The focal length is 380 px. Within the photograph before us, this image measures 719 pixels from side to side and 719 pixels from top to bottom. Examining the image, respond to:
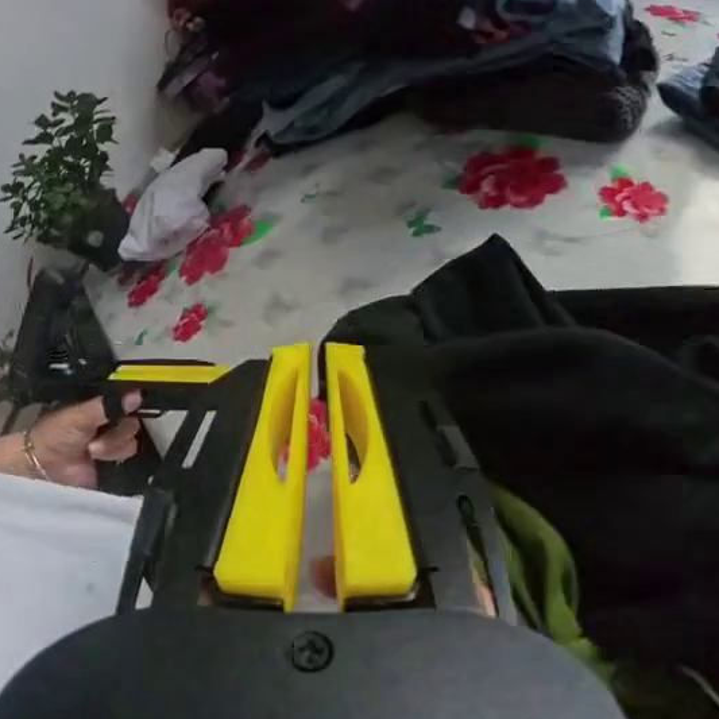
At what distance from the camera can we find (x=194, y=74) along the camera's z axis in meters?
0.88

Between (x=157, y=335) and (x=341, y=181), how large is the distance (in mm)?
425

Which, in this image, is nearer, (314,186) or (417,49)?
(417,49)

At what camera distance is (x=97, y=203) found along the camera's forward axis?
2.204ft

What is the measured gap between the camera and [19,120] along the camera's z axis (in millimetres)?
703

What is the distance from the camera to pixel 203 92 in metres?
0.94

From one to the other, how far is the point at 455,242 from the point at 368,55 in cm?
33.2

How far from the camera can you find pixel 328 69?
550mm

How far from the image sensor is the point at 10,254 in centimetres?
82.8

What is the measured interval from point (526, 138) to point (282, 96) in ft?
1.50

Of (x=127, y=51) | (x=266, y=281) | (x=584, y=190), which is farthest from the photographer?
(x=127, y=51)

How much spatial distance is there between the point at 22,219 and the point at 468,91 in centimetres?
101.1

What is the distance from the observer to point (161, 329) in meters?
0.62

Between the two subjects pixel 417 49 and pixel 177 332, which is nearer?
pixel 417 49

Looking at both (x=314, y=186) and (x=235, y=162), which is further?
(x=235, y=162)

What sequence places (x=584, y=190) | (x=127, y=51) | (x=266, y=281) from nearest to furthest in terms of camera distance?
(x=584, y=190) → (x=266, y=281) → (x=127, y=51)

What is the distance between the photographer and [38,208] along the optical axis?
0.64m

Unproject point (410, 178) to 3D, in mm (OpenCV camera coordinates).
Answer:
(82, -266, 527)

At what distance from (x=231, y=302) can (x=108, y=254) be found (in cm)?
44.2

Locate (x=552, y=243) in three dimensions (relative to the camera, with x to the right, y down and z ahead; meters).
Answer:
(0.212, -0.123, 0.378)

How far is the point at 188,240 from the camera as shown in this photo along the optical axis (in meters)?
0.71

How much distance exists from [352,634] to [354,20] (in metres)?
0.66

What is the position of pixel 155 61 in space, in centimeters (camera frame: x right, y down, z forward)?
(-64.2, -101.9, 91.6)
